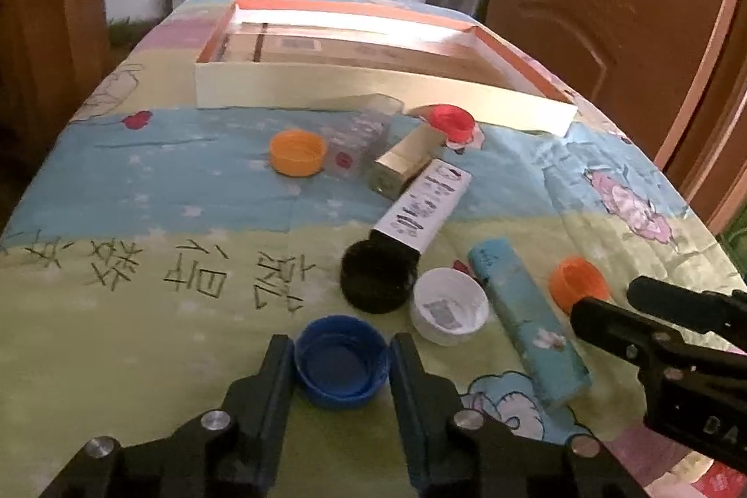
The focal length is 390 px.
(1) What's farther from the viewpoint: the orange-rimmed box at (296, 53) or the pastel cartoon cloth at (144, 272)?
Solution: orange-rimmed box
(2) How wide does the black cap at (377, 266) measure, in cm? Number only.
Solution: 3.0
(3) What is the Euclidean distance between the orange-rimmed box at (296, 53) and the pastel cartoon cloth at (144, 272), in cm? Number only.
Solution: 24.5
(4) When you look at this photo, can you tell me which of the two, the blue cap at (342, 358) or the black cap at (377, 266), is positioned farther away from the camera that took it?
Solution: black cap
